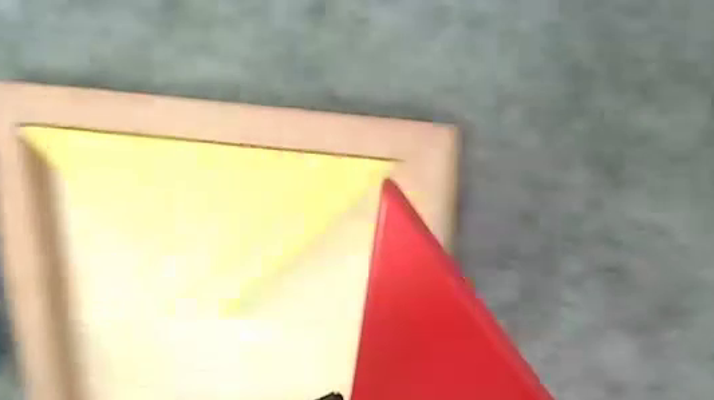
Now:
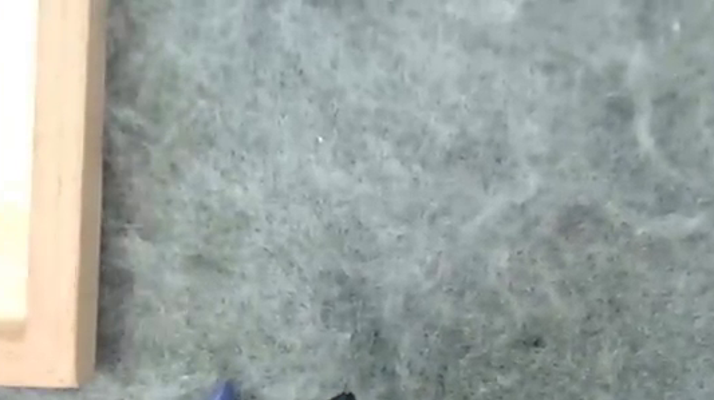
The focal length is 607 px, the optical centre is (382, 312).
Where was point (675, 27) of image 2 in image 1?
out of view
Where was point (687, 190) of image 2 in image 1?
out of view
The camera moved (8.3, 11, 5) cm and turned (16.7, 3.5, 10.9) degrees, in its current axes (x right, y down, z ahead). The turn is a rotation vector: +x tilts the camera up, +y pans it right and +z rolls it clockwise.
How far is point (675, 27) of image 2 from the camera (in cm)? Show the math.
In image 1: out of view, so can't triangulate
Depth ~ 13.7 cm
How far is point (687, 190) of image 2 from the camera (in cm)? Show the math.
In image 1: out of view, so can't triangulate
Depth ~ 13.9 cm
